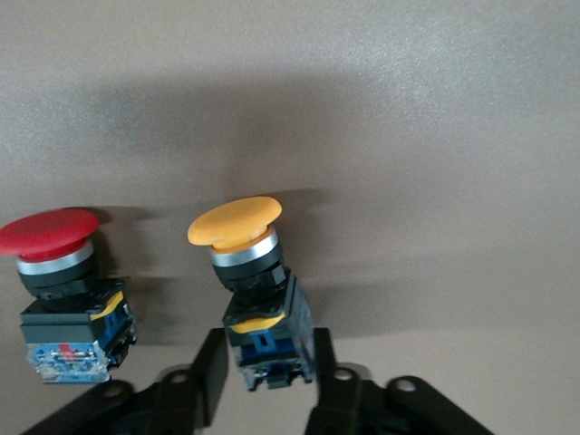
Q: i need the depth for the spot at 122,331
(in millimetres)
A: 178
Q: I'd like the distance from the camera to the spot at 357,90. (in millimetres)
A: 146
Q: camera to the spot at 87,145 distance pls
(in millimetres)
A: 158
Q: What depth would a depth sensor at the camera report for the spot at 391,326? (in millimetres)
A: 182
